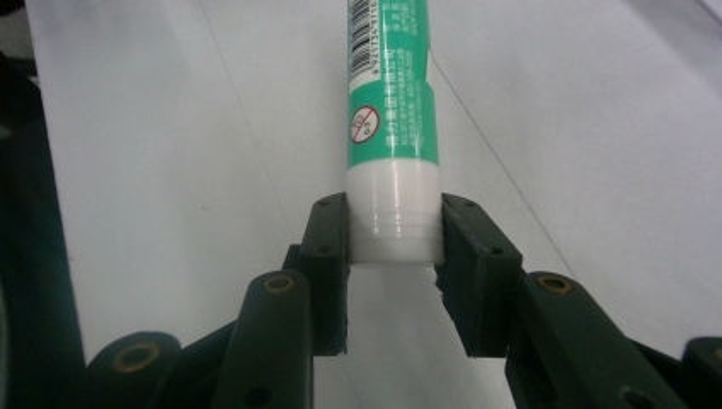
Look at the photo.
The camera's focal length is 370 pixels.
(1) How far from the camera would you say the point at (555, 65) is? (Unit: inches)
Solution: 6.2 inches
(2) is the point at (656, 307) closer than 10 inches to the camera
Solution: yes
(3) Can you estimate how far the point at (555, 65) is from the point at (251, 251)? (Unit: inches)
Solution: 6.1 inches
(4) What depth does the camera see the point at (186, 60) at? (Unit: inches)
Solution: 7.8 inches
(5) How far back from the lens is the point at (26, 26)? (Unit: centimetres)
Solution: 23.4 centimetres
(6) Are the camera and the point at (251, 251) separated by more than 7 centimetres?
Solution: yes
